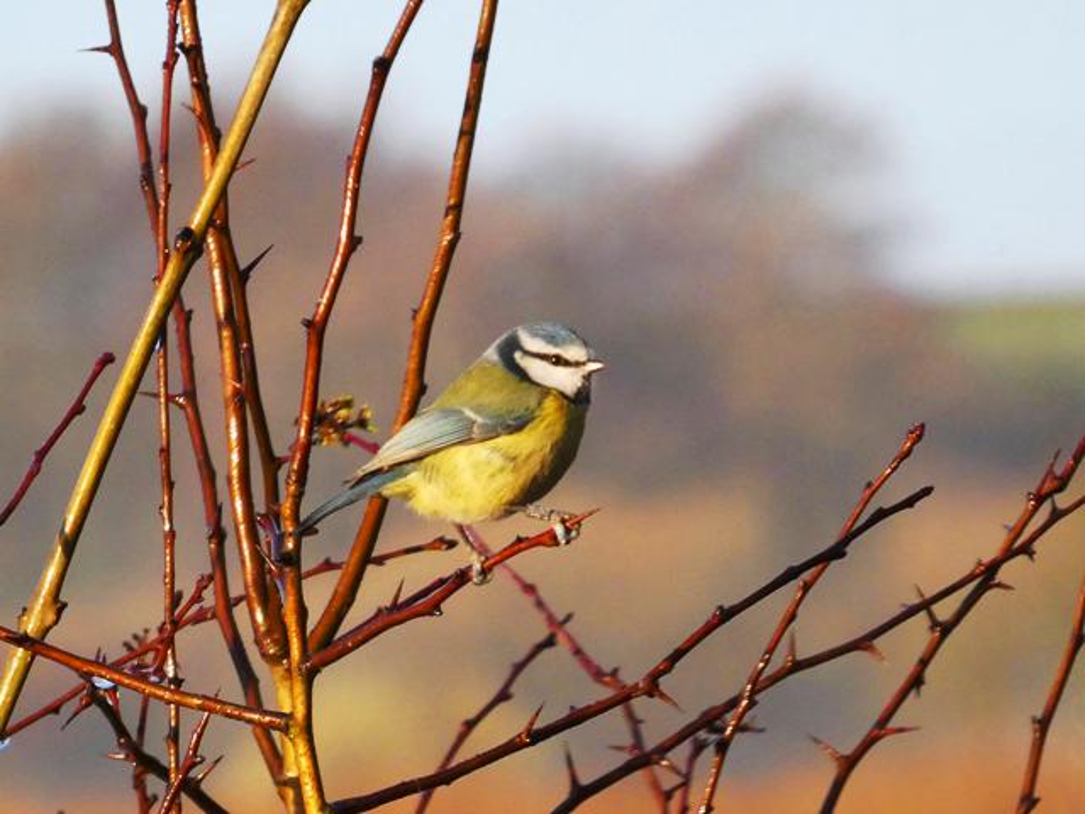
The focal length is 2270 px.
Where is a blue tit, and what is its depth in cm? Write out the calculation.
Position in the image: (489, 434)
Opposite edges: (299, 529), (597, 360)
Size in the image = sqrt((597 - 299)^2 + (529 - 360)^2) = 343 px
Actual size: about 10.5 cm
Depth = focal length * actual size / size in the image = 2270 * 10.5 / 343 = 69.5 cm
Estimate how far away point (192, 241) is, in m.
0.417
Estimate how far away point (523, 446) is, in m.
0.693
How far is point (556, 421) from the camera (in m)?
0.703
